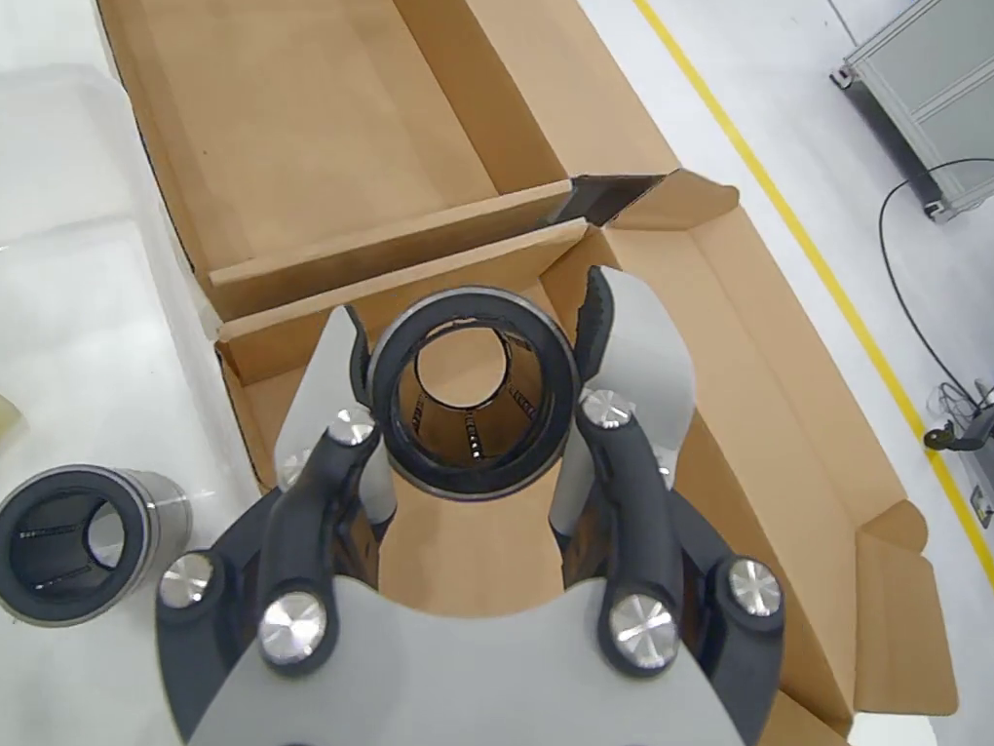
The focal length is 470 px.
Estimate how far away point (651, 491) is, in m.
0.07
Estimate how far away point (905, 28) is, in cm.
202.7
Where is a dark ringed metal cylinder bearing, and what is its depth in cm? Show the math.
Pixel: (468, 477)
Edges: (438, 294), (513, 494)
Size in the image = sqrt((513 - 438)**2 + (494 - 294)**2) = 214 px
True size ~ 5.1 cm
Depth = focal length * true size / size in the image = 470 * 5.1 / 214 = 11.2 cm
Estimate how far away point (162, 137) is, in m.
0.28
